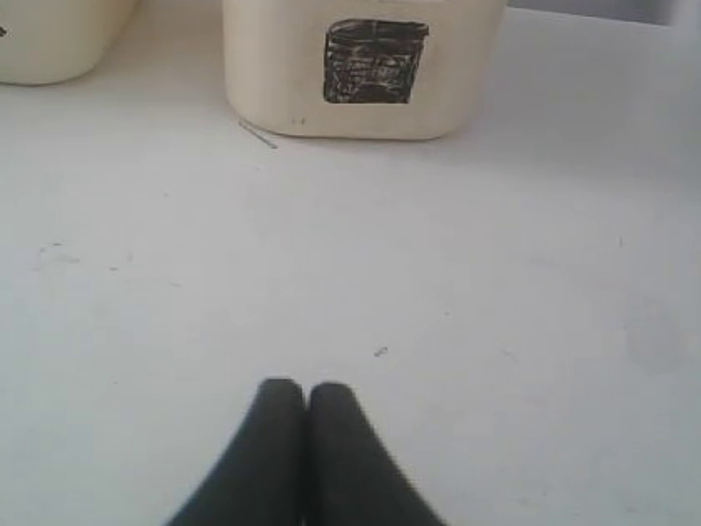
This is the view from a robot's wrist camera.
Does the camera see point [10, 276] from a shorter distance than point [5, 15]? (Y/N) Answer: Y
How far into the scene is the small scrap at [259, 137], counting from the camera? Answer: Maybe 49.9 cm.
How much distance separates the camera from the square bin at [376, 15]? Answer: The depth is 43.8 cm.
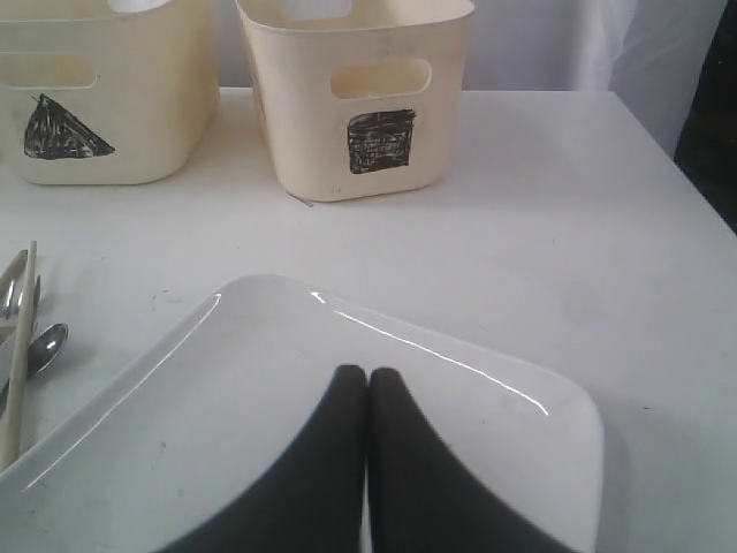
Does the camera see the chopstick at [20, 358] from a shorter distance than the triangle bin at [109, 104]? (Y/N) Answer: Y
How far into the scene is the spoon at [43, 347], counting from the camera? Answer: Maybe 36.1 cm.
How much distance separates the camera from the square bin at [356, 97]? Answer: The depth is 46.6 cm.
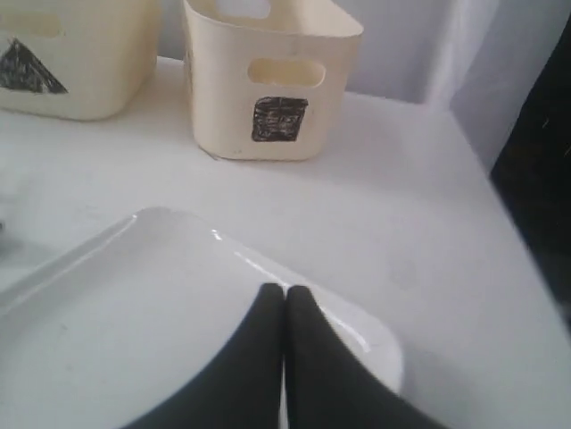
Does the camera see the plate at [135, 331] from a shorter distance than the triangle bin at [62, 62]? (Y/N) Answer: Y
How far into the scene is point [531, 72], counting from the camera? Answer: Maybe 71.5 cm.
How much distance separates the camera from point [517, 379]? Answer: The depth is 33.0 cm.
